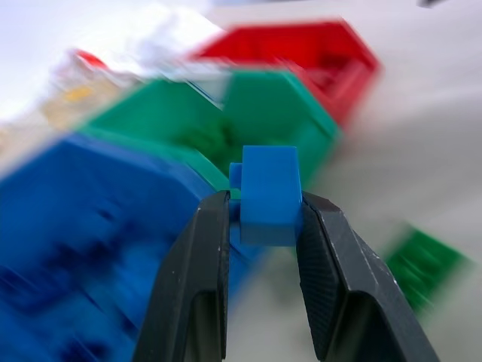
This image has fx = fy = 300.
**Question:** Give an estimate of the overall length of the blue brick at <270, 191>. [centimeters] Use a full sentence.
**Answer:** The physical length of the blue brick at <270, 191> comes to roughly 3.3 cm.

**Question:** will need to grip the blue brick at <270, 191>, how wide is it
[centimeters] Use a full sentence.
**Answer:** Measured across, the blue brick at <270, 191> comes to 1.8 cm.

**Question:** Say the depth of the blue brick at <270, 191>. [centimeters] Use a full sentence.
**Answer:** Along the camera's viewing axis, the blue brick at <270, 191> is 9.1 cm out.

